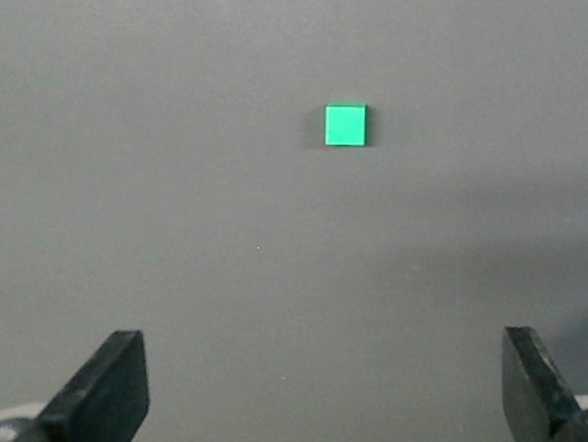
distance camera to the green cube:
557 millimetres.
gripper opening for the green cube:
36 millimetres.
